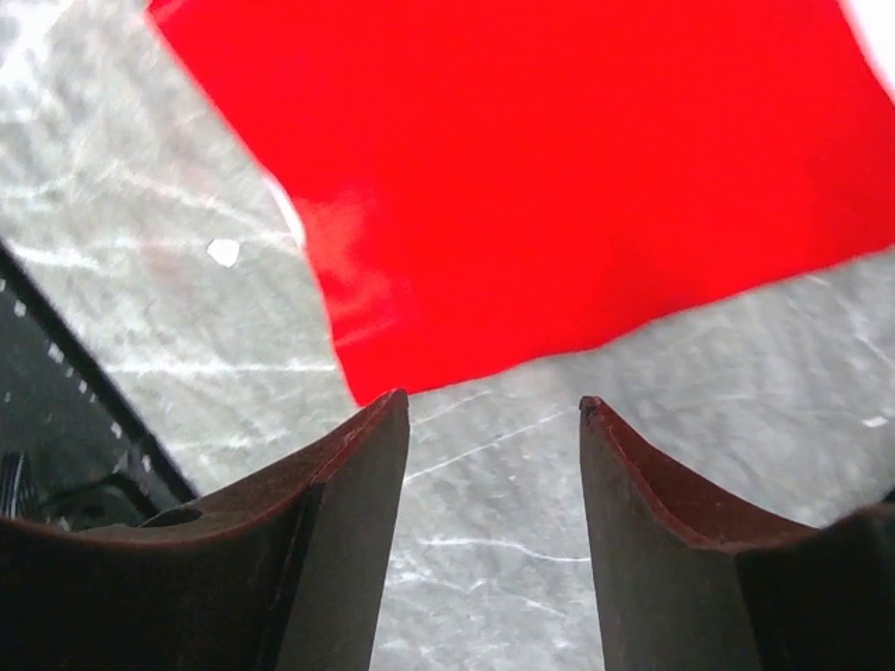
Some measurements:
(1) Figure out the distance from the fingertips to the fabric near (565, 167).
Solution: 3.7 in
